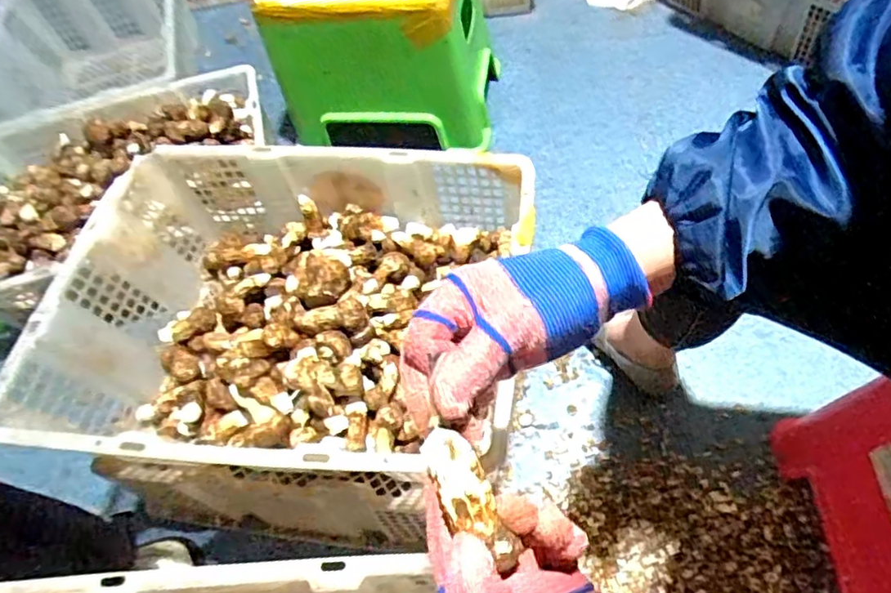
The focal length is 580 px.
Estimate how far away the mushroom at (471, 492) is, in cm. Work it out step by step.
Opposite edges: (433, 429), (504, 574)
Actual span ≈ 7.6 cm
Apparent span = √((504 - 433)² + (574 - 429)²) = 161 px
Distance from the camera = focal length · actual span / apparent span = 580 · 7.6 / 161 = 27.4 cm
